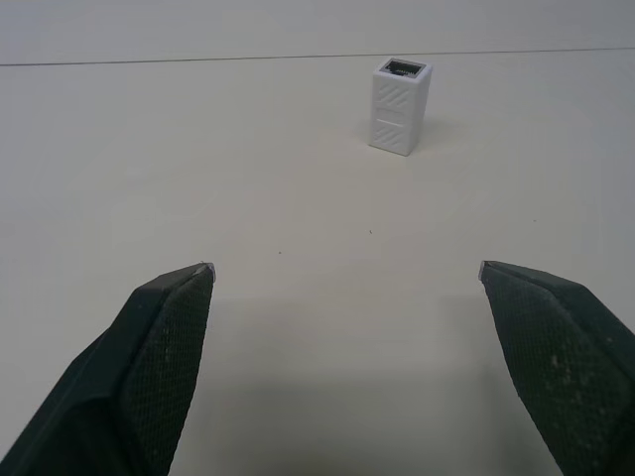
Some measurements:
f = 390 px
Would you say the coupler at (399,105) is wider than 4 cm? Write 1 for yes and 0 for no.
0
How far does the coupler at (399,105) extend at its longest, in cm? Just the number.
3.8
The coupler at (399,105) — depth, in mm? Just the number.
164
